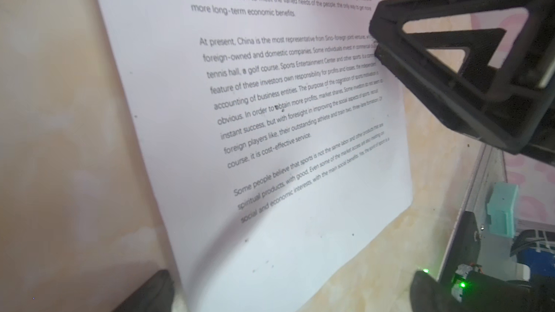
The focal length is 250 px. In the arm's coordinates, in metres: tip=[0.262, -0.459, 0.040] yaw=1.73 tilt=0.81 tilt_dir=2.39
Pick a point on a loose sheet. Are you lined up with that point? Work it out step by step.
Loose sheet: at (269, 209)
Going straight down, the gripper lands at: (243, 253)
Offset right in the picture ≈ 0.015 m
Offset up in the picture ≈ 0.018 m
Picture right, in the arm's axes = (cos(yaw), sin(yaw)) = (cos(1.73), sin(1.73)) = (-0.159, 0.987)
Picture up, in the arm's axes = (-sin(yaw), cos(yaw)) = (-0.987, -0.159)
Move = offset right × picture right + offset up × picture up = 0.015 × (-0.159, 0.987) + 0.018 × (-0.987, -0.159) = (-0.020, 0.012) m
New position = tip + move = (0.262, -0.459) + (-0.020, 0.012) = (0.242, -0.447) m
Distance to move = √((-0.020)² + 0.012²) = 0.023 m
Lined up (within 0.02 m)? 0.023 ≥ 0.02, so no
